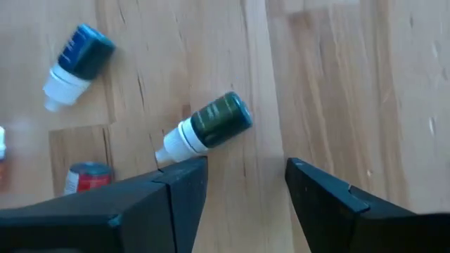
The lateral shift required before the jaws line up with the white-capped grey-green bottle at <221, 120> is 0.6 in to the left.
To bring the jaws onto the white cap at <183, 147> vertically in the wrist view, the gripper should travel 0.3 in up.
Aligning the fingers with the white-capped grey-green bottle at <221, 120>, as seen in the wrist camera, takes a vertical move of 0.9 in up.
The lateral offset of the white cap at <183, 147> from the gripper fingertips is 1.3 in to the left.
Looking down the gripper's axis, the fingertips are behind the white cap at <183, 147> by 0.2 in.
